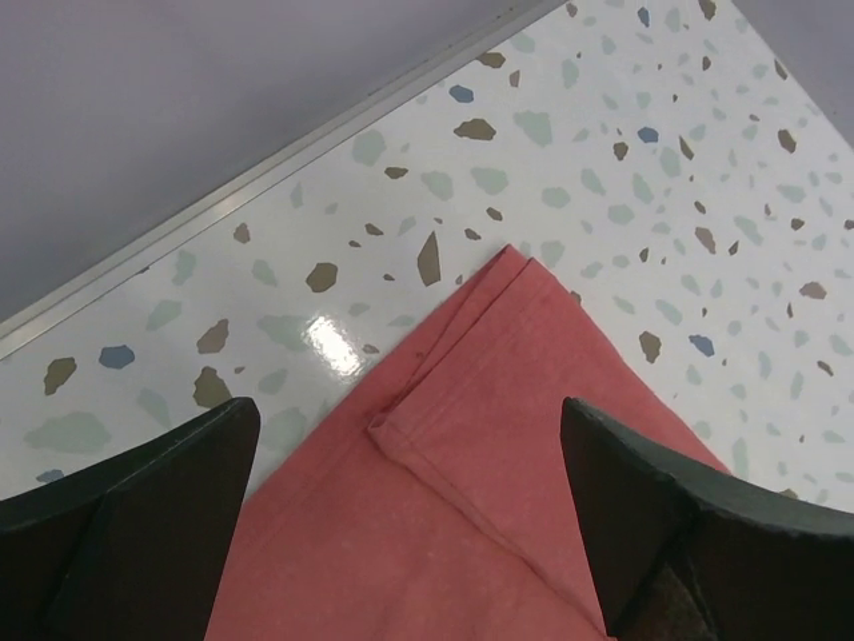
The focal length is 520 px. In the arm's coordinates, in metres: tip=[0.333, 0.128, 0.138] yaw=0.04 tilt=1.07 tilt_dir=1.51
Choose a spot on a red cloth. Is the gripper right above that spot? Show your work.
Red cloth: at (419, 517)
Spot straight below the gripper: (368, 422)
Error right in the image ≈ 0.029 m
Error up in the image ≈ -0.049 m
Image right, in the arm's axes = (cos(yaw), sin(yaw)) = (cos(0.04), sin(0.04)) = (0.999, 0.040)
Image up, in the arm's axes = (-sin(yaw), cos(yaw)) = (-0.040, 0.999)
Move = error right × image right + error up × image up = 0.029 × (0.999, 0.040) + (-0.049) × (-0.040, 0.999) = (0.031, -0.048) m
Target = tip + move = (0.333, 0.128) + (0.031, -0.048) = (0.364, 0.080) m
Length of the move = √(0.031² + (-0.048)²) = 0.057 m
Lined up (within 0.02 m)? 0.057 ≥ 0.02, so no
